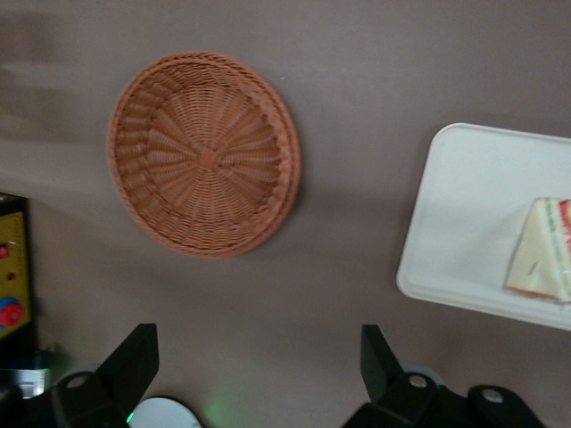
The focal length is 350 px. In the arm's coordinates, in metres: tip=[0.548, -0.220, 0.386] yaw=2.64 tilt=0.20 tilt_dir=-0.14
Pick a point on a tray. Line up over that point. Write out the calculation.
Tray: at (464, 215)
Going straight down, the gripper lands at: (325, 194)
Error right in the image ≈ 0.202 m
Error up in the image ≈ -0.026 m
Image right, in the arm's axes = (cos(yaw), sin(yaw)) = (cos(2.64), sin(2.64)) = (-0.877, 0.481)
Image up, in the arm's axes = (-sin(yaw), cos(yaw)) = (-0.481, -0.877)
Move = error right * image right + error up * image up = 0.202 * (-0.877, 0.481) + (-0.026) * (-0.481, -0.877) = (-0.165, 0.120) m
New position = tip + move = (0.548, -0.220) + (-0.165, 0.120) = (0.383, -0.100) m
Distance to move = sqrt((-0.165)^2 + 0.120^2) = 0.204 m
Lined up to begin with (within 0.02 m)? 0.204 >= 0.02, so no
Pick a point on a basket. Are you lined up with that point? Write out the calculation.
Basket: at (205, 152)
Going straight down, the gripper lands at: (325, 194)
Error right in the image ≈ -0.179 m
Error up in the image ≈ 0.065 m
Image right, in the arm's axes = (cos(yaw), sin(yaw)) = (cos(2.64), sin(2.64)) = (-0.877, 0.481)
Image up, in the arm's axes = (-sin(yaw), cos(yaw)) = (-0.481, -0.877)
Move = error right * image right + error up * image up = -0.179 * (-0.877, 0.481) + 0.065 * (-0.481, -0.877) = (0.126, -0.143) m
New position = tip + move = (0.548, -0.220) + (0.126, -0.143) = (0.674, -0.363) m
Distance to move = sqrt(0.126^2 + (-0.143)^2) = 0.191 m
Lined up (within 0.02 m)? 0.191 >= 0.02, so no
